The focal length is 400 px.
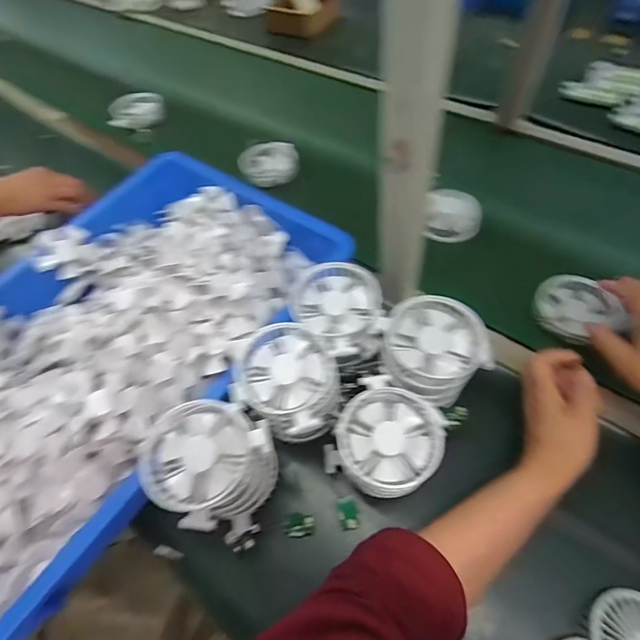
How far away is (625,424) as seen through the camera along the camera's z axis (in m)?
0.456

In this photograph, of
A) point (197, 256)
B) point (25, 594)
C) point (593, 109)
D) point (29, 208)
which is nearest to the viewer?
point (25, 594)

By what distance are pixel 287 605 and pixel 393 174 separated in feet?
1.421

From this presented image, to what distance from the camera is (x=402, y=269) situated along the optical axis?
0.491 m

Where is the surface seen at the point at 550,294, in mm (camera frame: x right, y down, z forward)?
(297, -32, 519)

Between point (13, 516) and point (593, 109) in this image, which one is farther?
point (593, 109)

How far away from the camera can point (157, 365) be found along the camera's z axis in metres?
0.447

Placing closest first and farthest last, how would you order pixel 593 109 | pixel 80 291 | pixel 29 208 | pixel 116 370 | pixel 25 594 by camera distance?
pixel 25 594 → pixel 116 370 → pixel 80 291 → pixel 29 208 → pixel 593 109

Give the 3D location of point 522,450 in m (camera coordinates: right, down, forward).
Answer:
(0.207, 0.133, 0.412)

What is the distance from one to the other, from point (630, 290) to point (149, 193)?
65.5 cm

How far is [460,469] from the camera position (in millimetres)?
439

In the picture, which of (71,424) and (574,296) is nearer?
(71,424)

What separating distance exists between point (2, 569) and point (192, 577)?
0.558 ft

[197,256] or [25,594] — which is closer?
[25,594]

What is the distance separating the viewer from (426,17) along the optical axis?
26.5cm

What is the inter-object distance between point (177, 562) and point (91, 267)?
0.406m

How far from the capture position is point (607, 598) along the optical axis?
36.2cm

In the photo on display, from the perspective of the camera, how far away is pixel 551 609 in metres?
0.379

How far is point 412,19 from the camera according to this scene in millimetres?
272

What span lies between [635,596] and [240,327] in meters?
0.461

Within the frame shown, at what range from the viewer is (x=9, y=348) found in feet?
1.788

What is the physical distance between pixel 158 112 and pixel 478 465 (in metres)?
0.883

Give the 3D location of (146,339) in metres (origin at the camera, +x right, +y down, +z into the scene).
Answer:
(-0.194, 0.022, 0.451)
